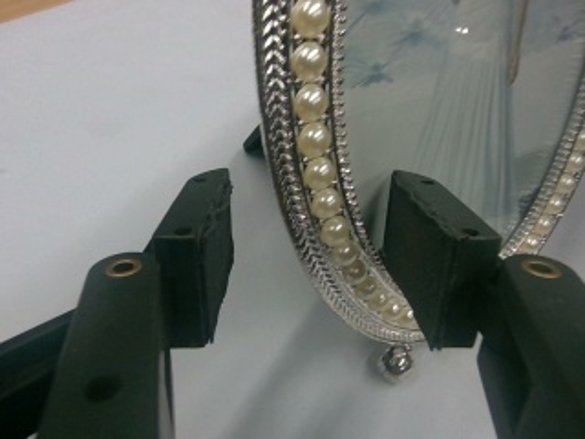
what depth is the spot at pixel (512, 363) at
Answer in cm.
approx. 6.8 cm
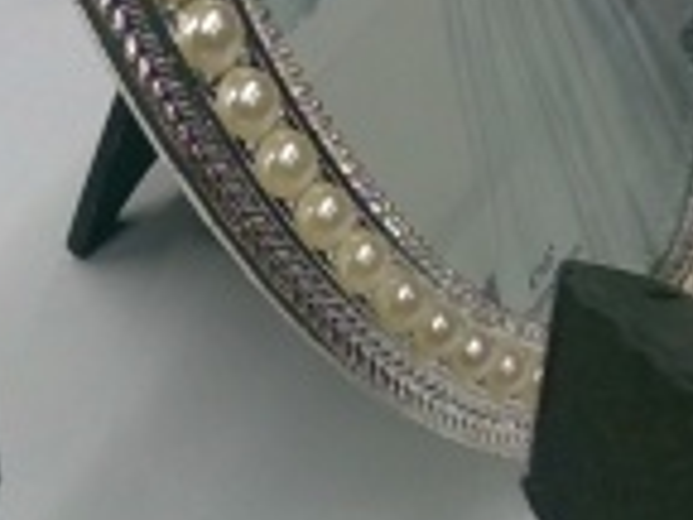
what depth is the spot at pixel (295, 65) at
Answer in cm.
approx. 12.8 cm
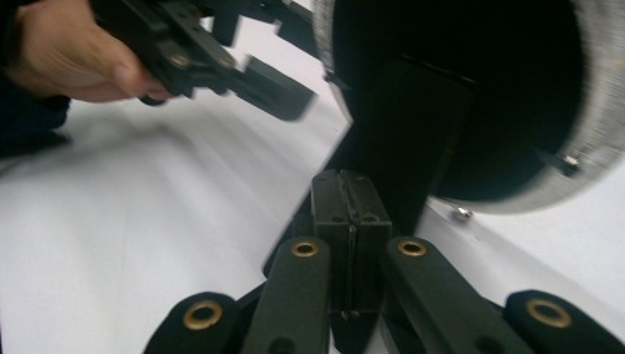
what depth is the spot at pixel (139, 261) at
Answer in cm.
approx. 18.5 cm
